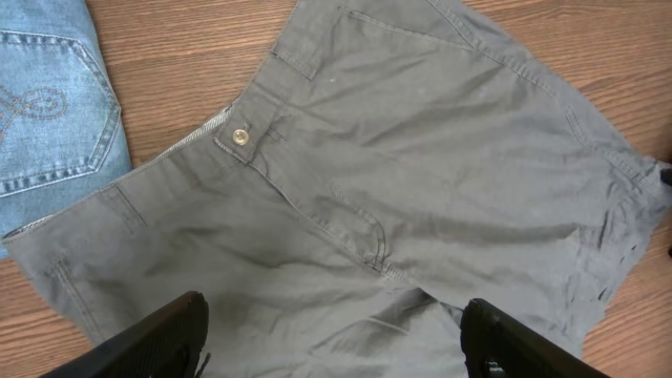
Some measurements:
The scene depth at the grey-olive shorts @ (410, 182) is 14.7 inches.
The scene depth at the metal button is 13.3 inches.
Measured left/right from the fingertips, the metal button sits 3.7 inches left.
For alignment with the grey-olive shorts, the direction of travel is right.
